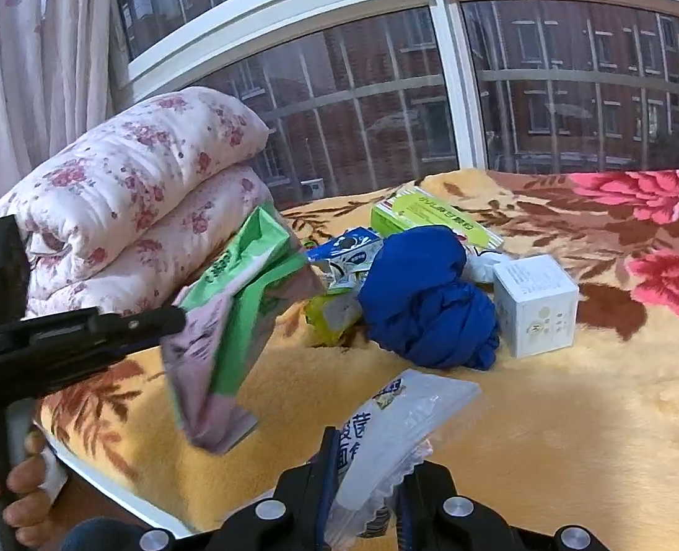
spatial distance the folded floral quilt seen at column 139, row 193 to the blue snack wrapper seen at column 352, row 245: 333 mm.
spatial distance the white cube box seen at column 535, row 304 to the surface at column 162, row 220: 570 mm.
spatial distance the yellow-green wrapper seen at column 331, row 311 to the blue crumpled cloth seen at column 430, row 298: 123 mm.
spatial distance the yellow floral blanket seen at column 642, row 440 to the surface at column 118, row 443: 427 mm.
